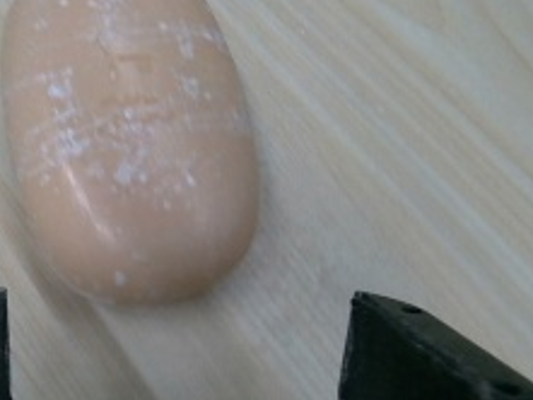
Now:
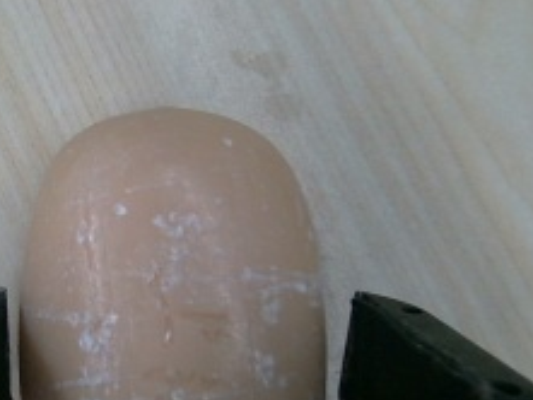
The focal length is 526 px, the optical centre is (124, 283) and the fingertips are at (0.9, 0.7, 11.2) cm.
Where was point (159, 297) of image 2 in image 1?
[101, 49]
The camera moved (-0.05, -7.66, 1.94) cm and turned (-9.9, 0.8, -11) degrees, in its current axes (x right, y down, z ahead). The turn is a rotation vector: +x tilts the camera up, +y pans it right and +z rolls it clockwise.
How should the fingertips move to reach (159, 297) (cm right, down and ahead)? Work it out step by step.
Same point in image 1: (101, 49)
Lens distortion: small
With the camera's turn undone = (101, 49) rotated by (9.9, -0.8, 11) degrees = (150, -71)
Shift in y = -71 - 297 = -368 px
Pixels from centre = -71 - 283 = -354 px
Depth = (focal length × move down - pixels from centre × move ahead) / shift = (526 × (-7.66) - (-354) × 1.94) / (-368) = (-4029.16 - (-686.76)) / (-368) = -3342.4 / (-368) = 9.1 cm
Right of the camera = (x - centre x) × depth / focal length = (159 - 124) × 9.1 / 526 = 0.6 cm
Down from the camera = (y - centre y) × depth / focal length = (297 - 283) × 9.1 / 526 = 0.2 cm
Offset = (right, down, depth) - fingertips = (0.6, 0.2, 9.1) - (0.9, 0.7, 11.2) = (-0.3, -0.5, -2.1) cm
Between the fingers? maybe
